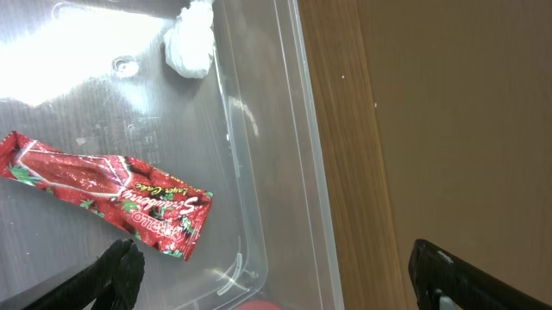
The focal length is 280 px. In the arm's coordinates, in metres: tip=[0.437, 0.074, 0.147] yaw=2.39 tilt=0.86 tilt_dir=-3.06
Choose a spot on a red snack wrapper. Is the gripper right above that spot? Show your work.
Red snack wrapper: at (112, 184)
Where the gripper would land: (155, 221)
Gap right in the image ≈ -0.030 m
Gap up in the image ≈ 0.025 m
Image right, in the arm's axes = (cos(yaw), sin(yaw)) = (cos(2.39), sin(2.39)) = (-0.731, 0.683)
Image up, in the arm's axes = (-sin(yaw), cos(yaw)) = (-0.683, -0.731)
Move = gap right × image right + gap up × image up = -0.030 × (-0.731, 0.683) + 0.025 × (-0.683, -0.731) = (0.005, -0.039) m
Target = tip + move = (0.437, 0.074) + (0.005, -0.039) = (0.442, 0.035) m
Distance to move = √(0.005² + (-0.039)²) = 0.039 m
Lined up (within 0.02 m)? 0.039 ≥ 0.02, so no
